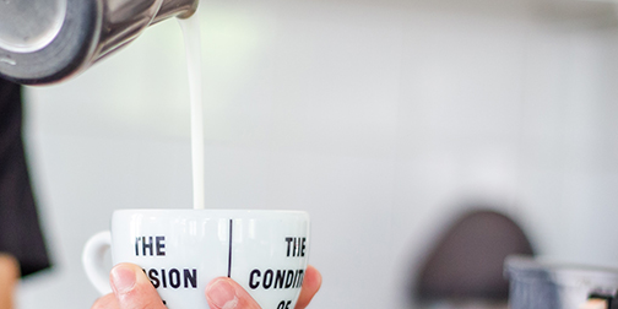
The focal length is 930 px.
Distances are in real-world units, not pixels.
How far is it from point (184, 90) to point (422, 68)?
0.56 meters

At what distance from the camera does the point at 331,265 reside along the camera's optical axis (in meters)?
2.11

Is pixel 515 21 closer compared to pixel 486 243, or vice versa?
pixel 486 243

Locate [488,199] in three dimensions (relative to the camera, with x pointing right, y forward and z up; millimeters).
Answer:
(410, 2203, -104)

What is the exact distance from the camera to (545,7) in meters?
2.15

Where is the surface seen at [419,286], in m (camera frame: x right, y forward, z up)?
(0.22, 1.91, -0.27)

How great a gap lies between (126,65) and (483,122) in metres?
0.85

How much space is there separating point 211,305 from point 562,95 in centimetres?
196

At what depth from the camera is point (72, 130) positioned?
1.98 meters

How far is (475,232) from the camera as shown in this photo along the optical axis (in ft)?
6.33

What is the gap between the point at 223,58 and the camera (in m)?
2.08

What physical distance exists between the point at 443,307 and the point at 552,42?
2.54 feet

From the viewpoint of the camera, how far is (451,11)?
2.23m

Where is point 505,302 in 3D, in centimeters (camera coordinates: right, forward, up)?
(39, 191, -30)

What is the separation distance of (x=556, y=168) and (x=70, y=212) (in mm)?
1146

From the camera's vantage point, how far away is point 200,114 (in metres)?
0.53

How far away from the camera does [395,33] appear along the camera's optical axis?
219cm

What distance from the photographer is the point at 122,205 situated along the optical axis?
6.72 ft

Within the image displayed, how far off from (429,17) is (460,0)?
0.12m

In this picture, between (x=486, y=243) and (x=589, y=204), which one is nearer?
(x=486, y=243)

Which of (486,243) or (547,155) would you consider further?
(547,155)
